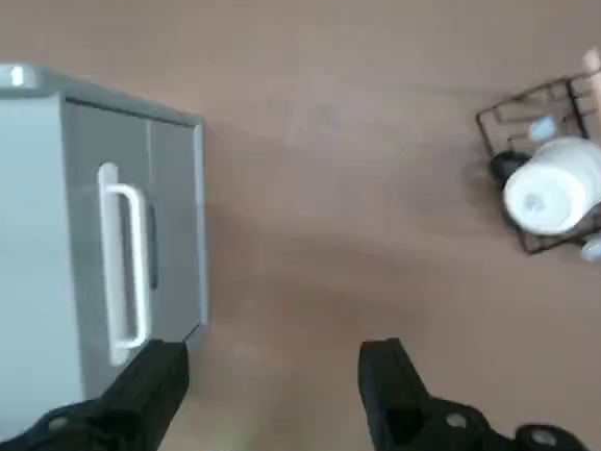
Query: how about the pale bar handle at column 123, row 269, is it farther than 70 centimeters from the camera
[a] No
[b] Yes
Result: a
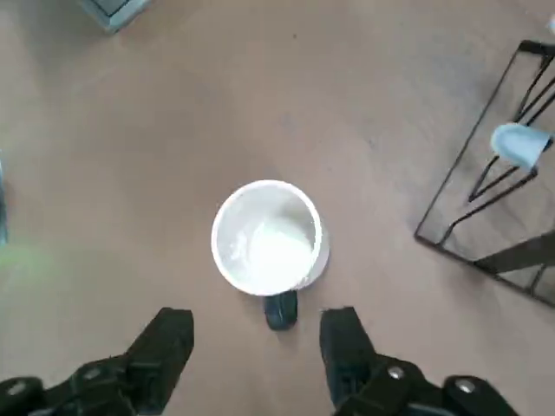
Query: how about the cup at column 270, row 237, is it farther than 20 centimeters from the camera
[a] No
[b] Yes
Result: b
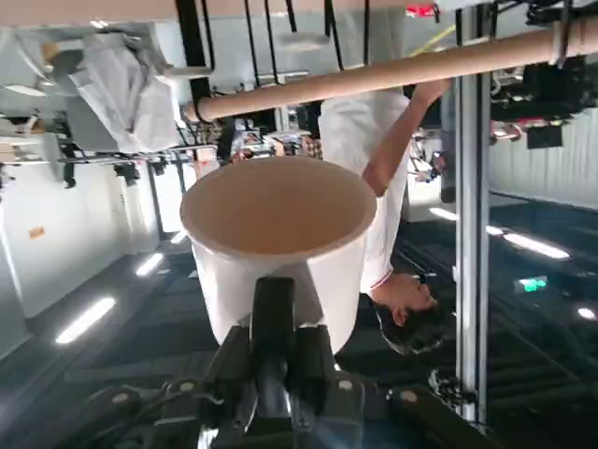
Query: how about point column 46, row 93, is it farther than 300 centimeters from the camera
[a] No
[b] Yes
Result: a
